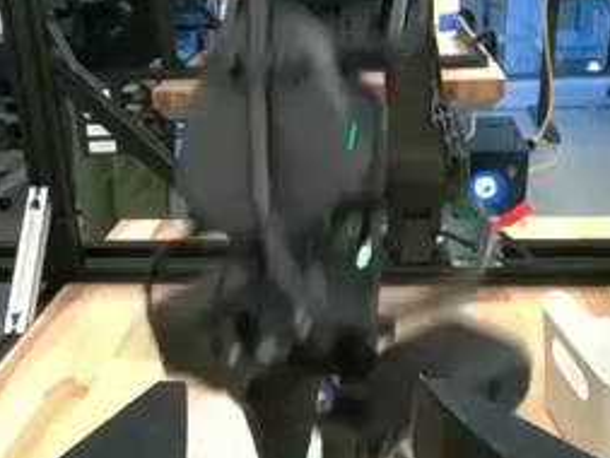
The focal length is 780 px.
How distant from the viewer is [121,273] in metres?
0.803

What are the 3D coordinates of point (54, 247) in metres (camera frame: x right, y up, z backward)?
(-0.254, -0.018, -0.780)

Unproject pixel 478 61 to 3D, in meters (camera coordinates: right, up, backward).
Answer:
(0.389, 0.377, -1.863)

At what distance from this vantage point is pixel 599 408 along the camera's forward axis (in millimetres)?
473

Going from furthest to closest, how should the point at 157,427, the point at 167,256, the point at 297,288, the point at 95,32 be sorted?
the point at 95,32, the point at 167,256, the point at 297,288, the point at 157,427

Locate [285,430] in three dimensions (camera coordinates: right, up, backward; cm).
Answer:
(-1.0, -9.8, -37.9)

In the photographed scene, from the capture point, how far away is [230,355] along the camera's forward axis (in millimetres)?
291

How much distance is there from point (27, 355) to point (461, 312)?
15.19 inches

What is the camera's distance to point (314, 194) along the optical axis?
0.264 m

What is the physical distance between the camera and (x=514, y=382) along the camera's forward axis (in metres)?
0.326

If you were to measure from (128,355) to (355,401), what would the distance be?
38.0 cm

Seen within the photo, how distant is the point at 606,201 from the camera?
10.550 feet

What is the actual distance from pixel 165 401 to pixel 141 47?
1.964 metres

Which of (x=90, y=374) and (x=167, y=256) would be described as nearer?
(x=90, y=374)

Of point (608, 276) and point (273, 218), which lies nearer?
point (273, 218)

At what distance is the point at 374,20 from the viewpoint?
31.9 centimetres

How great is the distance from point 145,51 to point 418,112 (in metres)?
1.422

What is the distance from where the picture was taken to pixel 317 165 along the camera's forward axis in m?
0.263

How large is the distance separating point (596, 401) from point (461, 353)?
18.6 cm

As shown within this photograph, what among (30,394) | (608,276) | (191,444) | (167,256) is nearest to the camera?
(191,444)

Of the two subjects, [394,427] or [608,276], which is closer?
[394,427]

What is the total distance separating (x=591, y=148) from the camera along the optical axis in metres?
3.920

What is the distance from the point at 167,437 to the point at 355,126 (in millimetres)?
198
